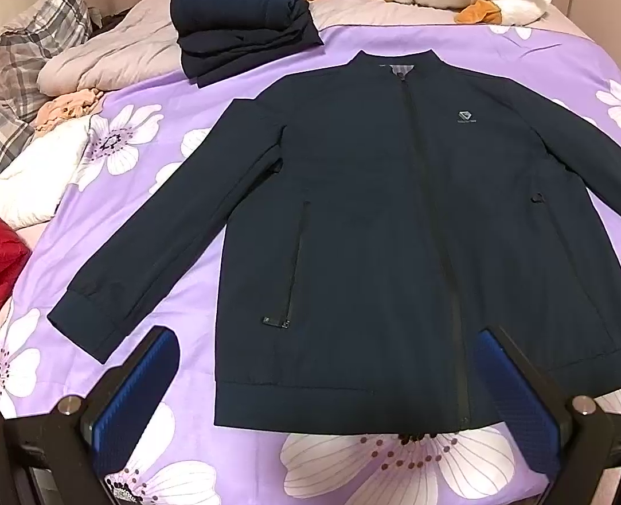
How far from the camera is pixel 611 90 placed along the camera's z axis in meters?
0.541

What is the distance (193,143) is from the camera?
576mm

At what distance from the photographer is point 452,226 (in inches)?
15.65

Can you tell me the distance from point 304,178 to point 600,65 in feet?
2.690

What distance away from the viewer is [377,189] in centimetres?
44.9

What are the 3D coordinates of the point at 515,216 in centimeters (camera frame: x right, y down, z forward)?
(25.4, -4.2, 38.5)

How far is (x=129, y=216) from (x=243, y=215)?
19.9cm

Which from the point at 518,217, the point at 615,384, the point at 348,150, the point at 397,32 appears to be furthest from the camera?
the point at 397,32

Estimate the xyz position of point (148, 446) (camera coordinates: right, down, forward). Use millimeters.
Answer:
(-172, 204, 301)

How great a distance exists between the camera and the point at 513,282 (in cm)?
33.9

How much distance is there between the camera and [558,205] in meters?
0.389

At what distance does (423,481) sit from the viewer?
26.1 centimetres

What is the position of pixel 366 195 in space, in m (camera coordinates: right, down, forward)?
(0.071, -0.072, 0.446)

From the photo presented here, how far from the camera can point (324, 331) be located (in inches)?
13.54

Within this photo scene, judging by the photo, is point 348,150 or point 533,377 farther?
point 348,150

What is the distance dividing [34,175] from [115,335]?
0.453 meters

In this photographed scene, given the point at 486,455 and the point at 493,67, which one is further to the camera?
the point at 493,67

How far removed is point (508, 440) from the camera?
264 mm

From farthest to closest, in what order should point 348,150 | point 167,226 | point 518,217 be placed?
point 348,150, point 167,226, point 518,217

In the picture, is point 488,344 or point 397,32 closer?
point 488,344

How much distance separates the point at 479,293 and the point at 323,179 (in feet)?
0.823

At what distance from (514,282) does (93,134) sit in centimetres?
78.5

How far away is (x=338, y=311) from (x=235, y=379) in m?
0.124
